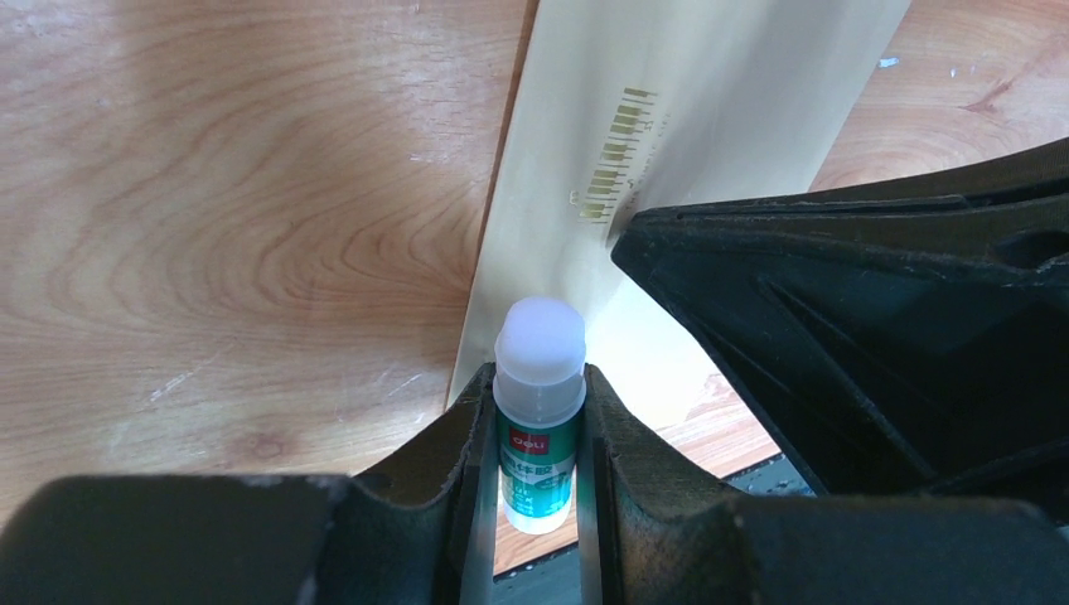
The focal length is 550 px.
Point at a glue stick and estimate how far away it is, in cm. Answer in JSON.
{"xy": [540, 347], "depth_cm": 9.9}
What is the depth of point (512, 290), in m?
0.137
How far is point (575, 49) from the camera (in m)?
0.107
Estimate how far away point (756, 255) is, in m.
0.111
